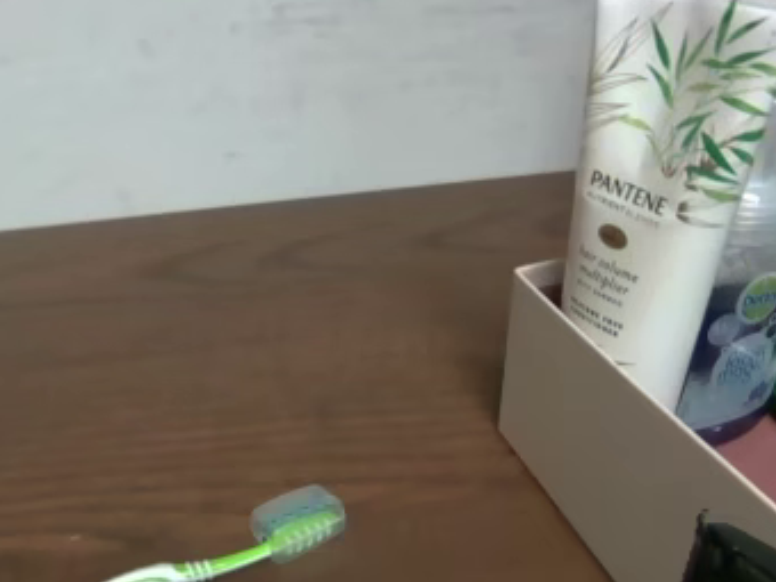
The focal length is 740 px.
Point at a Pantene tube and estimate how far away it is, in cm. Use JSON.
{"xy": [697, 33], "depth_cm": 24.4}
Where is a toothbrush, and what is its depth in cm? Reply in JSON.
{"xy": [300, 519], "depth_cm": 31.7}
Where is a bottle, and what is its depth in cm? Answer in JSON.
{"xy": [772, 247], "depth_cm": 30.3}
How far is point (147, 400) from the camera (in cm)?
40.7
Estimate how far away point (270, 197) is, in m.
0.627
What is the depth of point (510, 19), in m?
0.577
